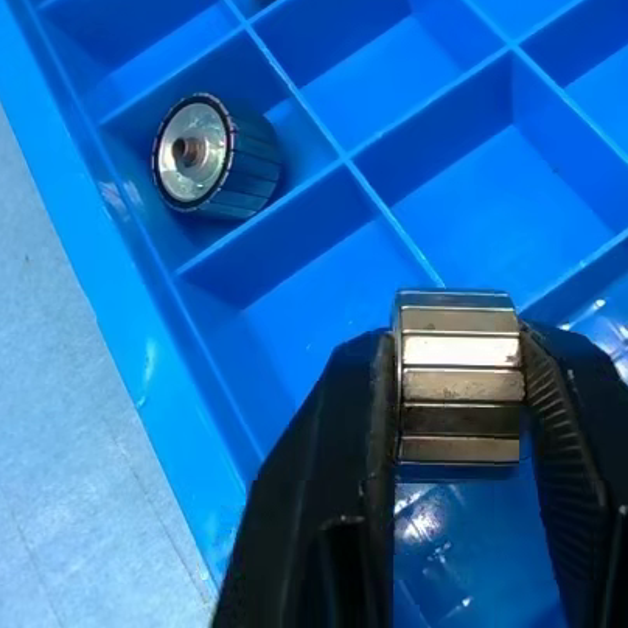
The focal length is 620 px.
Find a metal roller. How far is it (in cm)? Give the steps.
Position in the image: (216, 159)
Edges: (156, 138), (275, 184)
Size in the image = √((275 - 156)² + (184 - 138)²) = 128 px
Physical size ≈ 3.5 cm
Distance from the camera = focal length · physical size / size in the image = 620 · 3.5 / 128 = 17.0 cm
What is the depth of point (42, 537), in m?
0.166
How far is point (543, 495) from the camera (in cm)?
8.3
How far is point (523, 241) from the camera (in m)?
0.164
